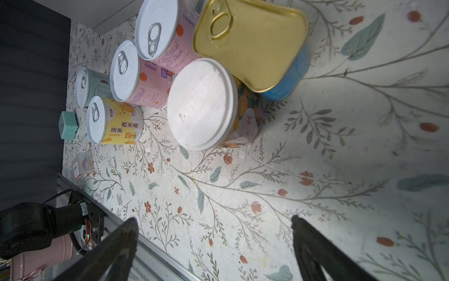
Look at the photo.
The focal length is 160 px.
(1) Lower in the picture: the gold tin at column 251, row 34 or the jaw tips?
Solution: The jaw tips
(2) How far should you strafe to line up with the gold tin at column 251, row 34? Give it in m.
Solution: right: 0.030
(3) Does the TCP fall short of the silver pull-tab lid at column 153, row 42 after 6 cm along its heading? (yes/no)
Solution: Yes
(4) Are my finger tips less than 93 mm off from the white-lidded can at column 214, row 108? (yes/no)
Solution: Yes
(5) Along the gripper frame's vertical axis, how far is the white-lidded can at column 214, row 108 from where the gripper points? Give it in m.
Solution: up: 0.055
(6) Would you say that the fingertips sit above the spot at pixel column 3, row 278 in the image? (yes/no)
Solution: Yes
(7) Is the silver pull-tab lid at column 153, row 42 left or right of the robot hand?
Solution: left
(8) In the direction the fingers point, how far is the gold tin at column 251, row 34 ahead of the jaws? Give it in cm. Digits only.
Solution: 8.1
